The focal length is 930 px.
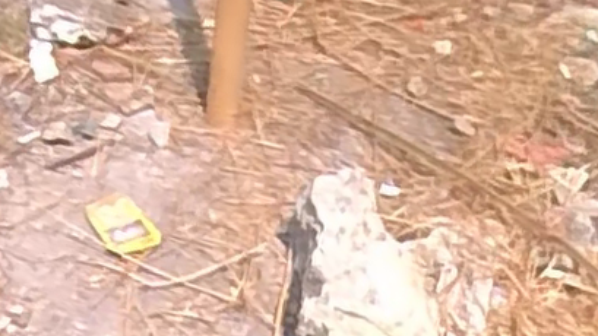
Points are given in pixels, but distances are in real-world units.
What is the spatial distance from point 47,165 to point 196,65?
0.301 metres

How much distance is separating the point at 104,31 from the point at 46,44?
0.095 m

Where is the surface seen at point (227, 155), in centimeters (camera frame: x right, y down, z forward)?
(-10.1, -1.7, 129.0)

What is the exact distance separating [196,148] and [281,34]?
0.320 metres

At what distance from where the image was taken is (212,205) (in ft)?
4.043

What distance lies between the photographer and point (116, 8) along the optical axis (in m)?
1.464

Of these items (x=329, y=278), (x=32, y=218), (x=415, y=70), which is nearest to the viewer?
(x=329, y=278)

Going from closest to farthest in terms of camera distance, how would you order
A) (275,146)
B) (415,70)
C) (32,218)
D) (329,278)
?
(329,278)
(32,218)
(275,146)
(415,70)

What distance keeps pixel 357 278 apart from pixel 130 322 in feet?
0.876

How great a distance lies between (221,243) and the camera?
1179 millimetres

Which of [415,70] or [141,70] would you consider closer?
[141,70]

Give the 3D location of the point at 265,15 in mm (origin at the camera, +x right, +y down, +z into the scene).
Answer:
(-57, -253, 1551)

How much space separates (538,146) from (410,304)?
17.82 inches

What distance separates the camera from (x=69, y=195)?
1.193m

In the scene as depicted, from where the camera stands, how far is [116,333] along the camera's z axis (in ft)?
3.430

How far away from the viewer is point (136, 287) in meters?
1.104

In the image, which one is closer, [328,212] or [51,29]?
[328,212]

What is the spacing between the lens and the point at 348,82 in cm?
148.2

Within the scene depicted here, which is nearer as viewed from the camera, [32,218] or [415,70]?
[32,218]

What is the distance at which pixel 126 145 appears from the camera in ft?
4.156

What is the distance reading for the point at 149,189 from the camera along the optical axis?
1223 mm

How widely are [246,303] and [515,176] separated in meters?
0.456

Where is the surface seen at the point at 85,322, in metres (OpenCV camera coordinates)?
(-0.246, 0.178, 1.050)
